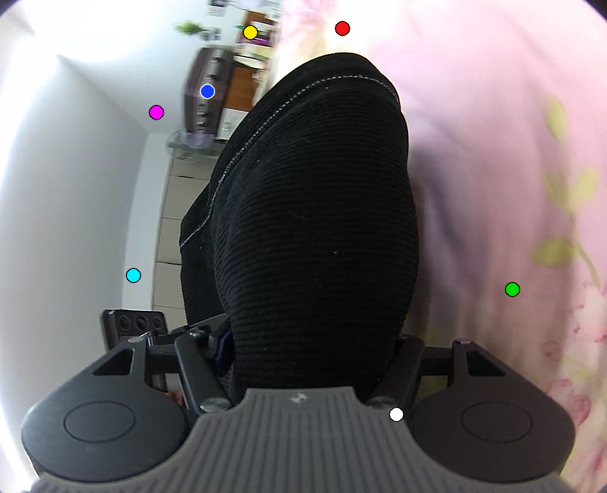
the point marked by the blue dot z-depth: 4 ft
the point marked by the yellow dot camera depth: 4 ft
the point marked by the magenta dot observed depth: 7 ft
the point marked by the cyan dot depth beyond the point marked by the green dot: 8 ft
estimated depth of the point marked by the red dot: 1 ft
